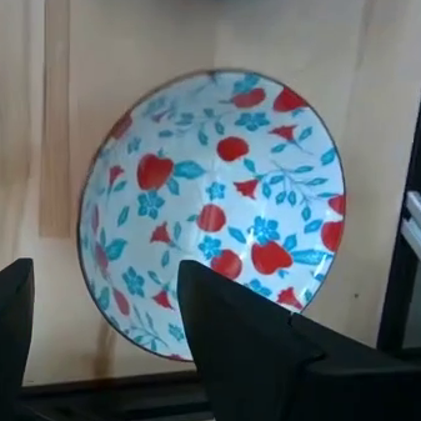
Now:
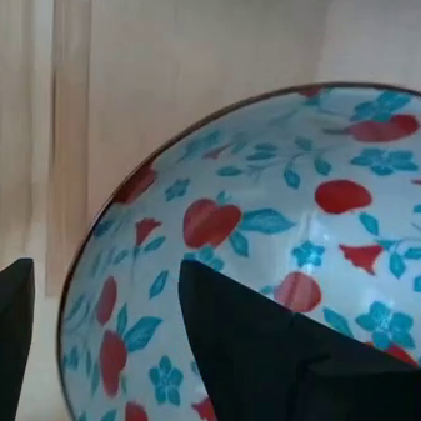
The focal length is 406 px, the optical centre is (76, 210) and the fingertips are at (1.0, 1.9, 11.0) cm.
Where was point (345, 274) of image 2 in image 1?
[238, 201]
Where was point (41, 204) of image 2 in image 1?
[36, 164]
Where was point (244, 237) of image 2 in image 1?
[176, 182]
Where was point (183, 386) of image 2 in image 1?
[144, 286]
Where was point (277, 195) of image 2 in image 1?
[195, 150]
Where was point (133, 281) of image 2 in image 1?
[108, 212]
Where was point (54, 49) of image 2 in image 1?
[45, 52]
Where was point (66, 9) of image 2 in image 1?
[53, 24]
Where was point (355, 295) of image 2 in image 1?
[245, 214]
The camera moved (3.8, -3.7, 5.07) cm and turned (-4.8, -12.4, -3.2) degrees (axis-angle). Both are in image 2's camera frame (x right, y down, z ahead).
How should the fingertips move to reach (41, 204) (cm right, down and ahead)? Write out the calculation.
In image 1: (36, 164)
Lens distortion: small
Corrected for the turn = (36, 164) rotated by (4.8, 12.4, 3.2) degrees = (128, 129)
Shift in x = 128 - 41 = 87 px
Pixels from centre = 128 - 76 = 52 px
Depth = (focal length · move right - pixels from centre · move ahead) / shift = (406 · 3.8 - 52 · 5.07) / 87 = (1542.8 - 263.64) / 87 = 1279.16 / 87 = 14.7 cm
Right of the camera = (x - centre x) · depth / focal length = (41 - 76) · 14.7 / 406 = -1.3 cm
Down from the camera = (y - centre y) · depth / focal length = (204 - 210) · 14.7 / 406 = -0.2 cm
Offset = (right, down, depth) - fingertips = (-1.3, -0.2, 14.7) - (1.0, 1.9, 11.0) = (-2.3, -2.1, 3.7) cm
Is that point where the fingertips would close? no
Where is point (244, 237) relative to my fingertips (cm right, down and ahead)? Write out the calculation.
In image 1: (176, 182)
Lens distortion: small
Corrected for the turn = (176, 182) rotated by (4.8, 12.4, 3.2) degrees = (280, 152)
Shift in y = 152 - 237 = -85 px
Pixels from centre = 152 - 210 = -58 px
Depth = (focal length · move down - pixels from centre · move ahead) / shift = (406 · (-3.7) - (-58) · 5.07) / (-85) = (-1502.2 - (-294.06)) / (-85) = -1208.14 / (-85) = 14.2 cm
Right of the camera = (x - centre x) · depth / focal length = (244 - 76) · 14.2 / 406 = 5.9 cm
Down from the camera = (y - centre y) · depth / focal length = (237 - 210) · 14.2 / 406 = 0.9 cm
Offset = (right, down, depth) - fingertips = (5.9, 0.9, 14.2) - (1.0, 1.9, 11.0) = (4.9, -1.0, 3.2) cm
Is that point where the fingertips would close? no
